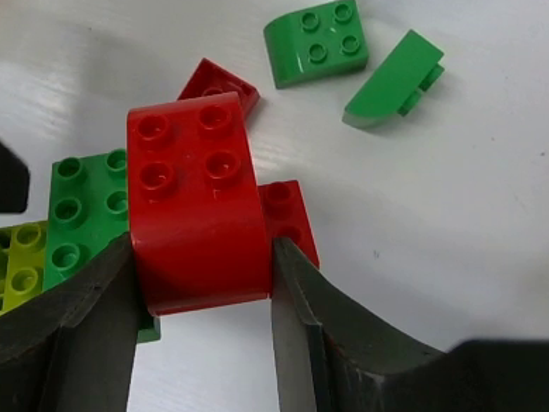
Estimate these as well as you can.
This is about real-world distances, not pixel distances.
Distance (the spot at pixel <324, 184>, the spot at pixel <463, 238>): 3 inches
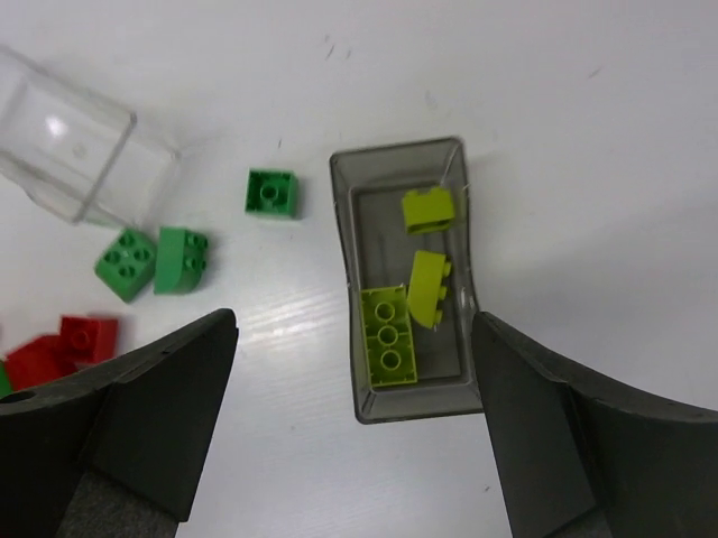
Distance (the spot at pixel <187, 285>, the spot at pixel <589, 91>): 13 inches
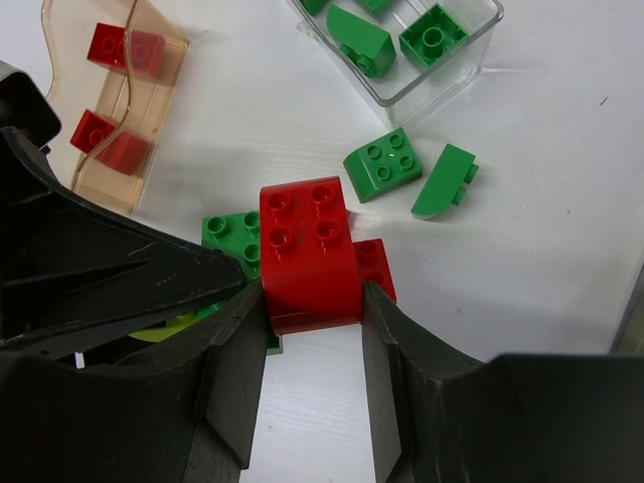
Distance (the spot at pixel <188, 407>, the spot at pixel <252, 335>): 2 inches
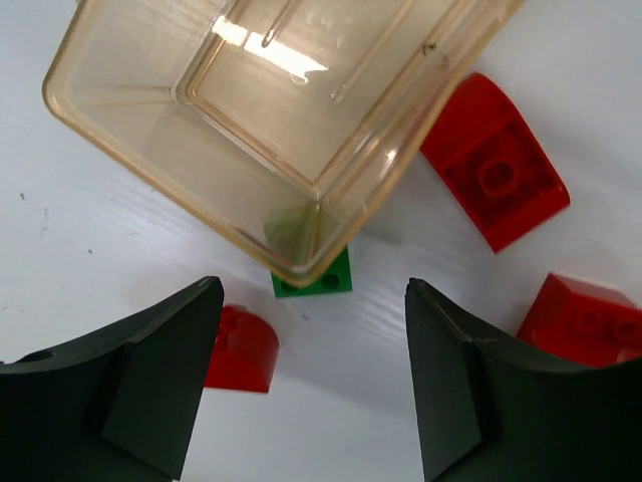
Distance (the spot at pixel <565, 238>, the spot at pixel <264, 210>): 5 inches
